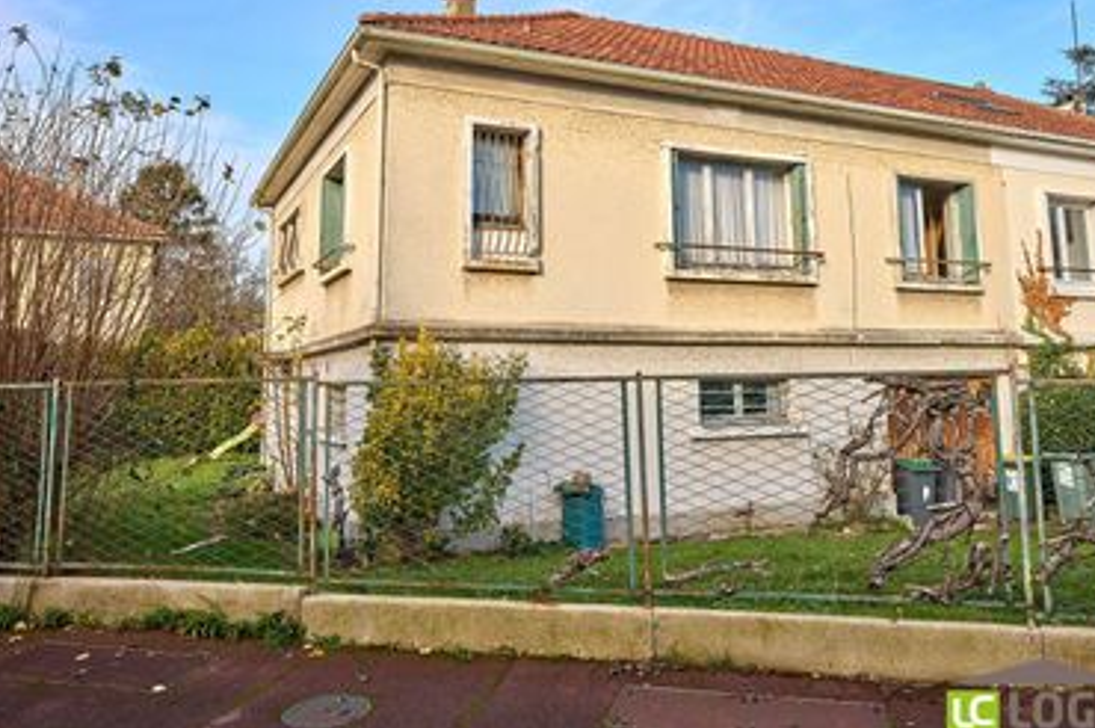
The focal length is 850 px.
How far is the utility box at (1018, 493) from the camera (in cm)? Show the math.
Opposite edges: (1017, 458), (1018, 521)
True span ≈ 35.9 cm
Span in the image = √((1018 − 1017)² + (521 − 458)²) = 63 px
Distance = focal length × true span ÷ span in the image = 850 × 35.9 ÷ 63 = 484.4 cm
